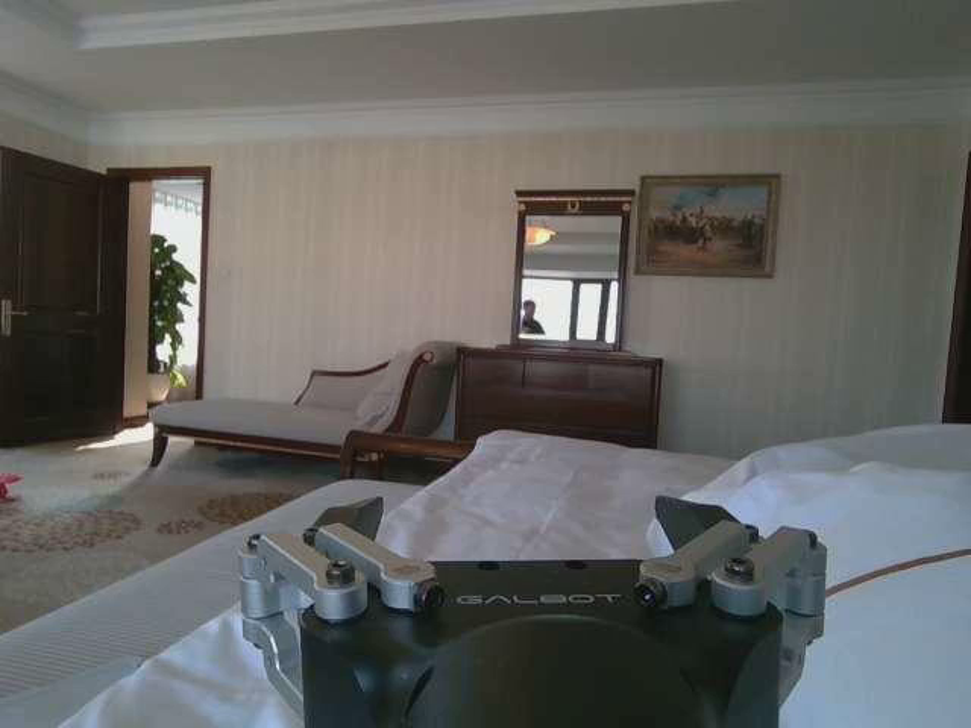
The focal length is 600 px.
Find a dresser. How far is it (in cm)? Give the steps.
Location: (587, 395)
Edges: (457, 392), (658, 400)
Span in the image = sqrt((658 - 457)**2 + (400 - 392)**2) = 201 px
Real span ~ 112.5 cm
Depth = focal length * real span / span in the image = 600 * 112.5 / 201 = 335.8 cm
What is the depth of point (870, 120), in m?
3.341
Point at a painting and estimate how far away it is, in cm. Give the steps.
Location: (703, 226)
Edges: (639, 223), (775, 226)
Span in the image = sqrt((775 - 639)**2 + (226 - 223)**2) = 136 px
Real span ~ 78.0 cm
Depth = focal length * real span / span in the image = 600 * 78.0 / 136 = 344.1 cm
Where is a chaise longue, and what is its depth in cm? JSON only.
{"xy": [399, 395], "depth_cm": 328.6}
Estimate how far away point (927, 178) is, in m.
3.284
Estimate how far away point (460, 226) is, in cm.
392.4
